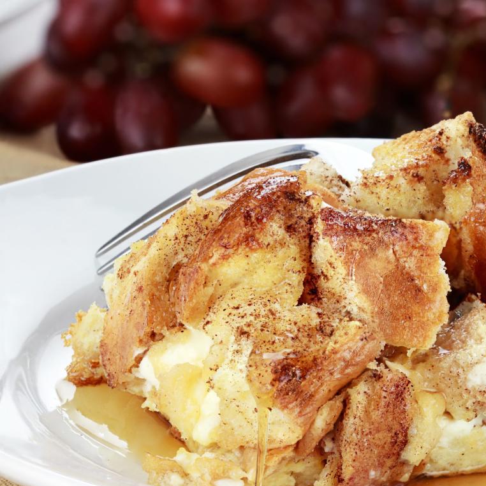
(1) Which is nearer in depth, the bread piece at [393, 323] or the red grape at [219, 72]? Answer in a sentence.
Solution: Comparing the bread piece at [393, 323] with the red grape at [219, 72], the nearer to the camera is the bread piece.
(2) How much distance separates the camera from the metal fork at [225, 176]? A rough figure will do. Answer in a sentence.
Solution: Seen from the camera, the metal fork at [225, 176] lies at a depth of 29 cm.
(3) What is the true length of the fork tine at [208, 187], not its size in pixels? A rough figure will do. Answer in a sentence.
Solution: From one end to the other, the fork tine at [208, 187] is roughly 5 cm.
